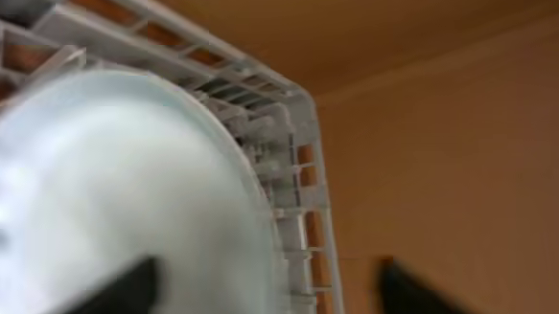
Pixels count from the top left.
The distance between the lens and the surface at 324,43 is 0.402 m.
The 3D distance between the surface at 418,191 and the desk @ 462,176 comes to 0.064 m.
From the camera's viewpoint, the farther of the surface at 93,178 and the desk @ 462,176 is the desk @ 462,176.
Of the surface at 94,313 and the surface at 418,191, the one nearer the lens is the surface at 94,313.
Taking depth into account, the surface at 93,178 and the surface at 324,43 are 0.325 m apart.
